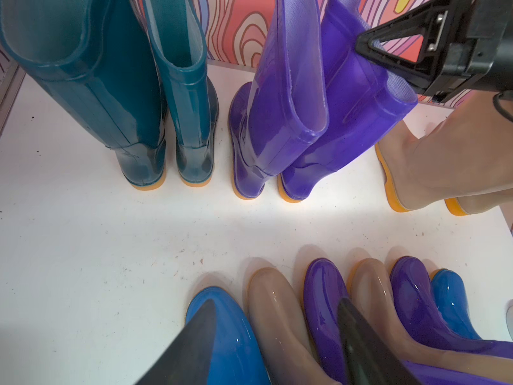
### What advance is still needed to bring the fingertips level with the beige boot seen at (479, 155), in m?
About 0.250 m.

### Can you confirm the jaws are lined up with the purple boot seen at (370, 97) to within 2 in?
nope

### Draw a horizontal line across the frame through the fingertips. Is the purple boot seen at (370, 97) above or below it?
In the frame, the purple boot seen at (370, 97) is above the fingertips.

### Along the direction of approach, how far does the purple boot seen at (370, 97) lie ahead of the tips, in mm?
Around 173 mm forward.

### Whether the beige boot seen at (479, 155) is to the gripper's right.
yep

